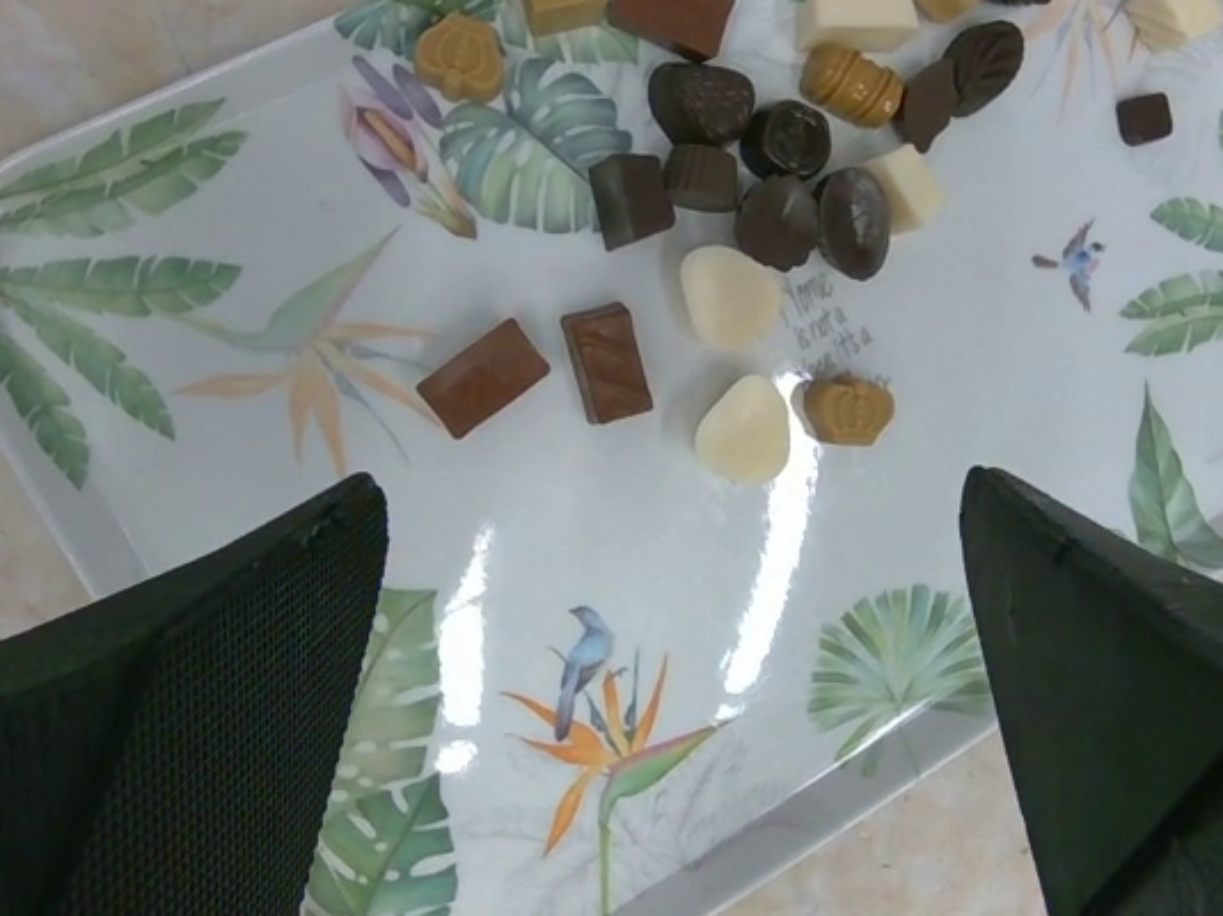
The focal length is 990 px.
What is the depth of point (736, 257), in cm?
31.1
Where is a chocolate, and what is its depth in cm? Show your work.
Position in the image: (784, 218)
Edge pixels: (760, 262), (800, 182)
Size in the image = √((800 − 760)² + (262 − 182)²) = 89 px
True size ≈ 2.8 cm
Distance = focal length × true size ÷ size in the image = 990 × 2.8 ÷ 89 = 31.1 cm
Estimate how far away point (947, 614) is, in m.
0.359
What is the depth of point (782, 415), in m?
0.318
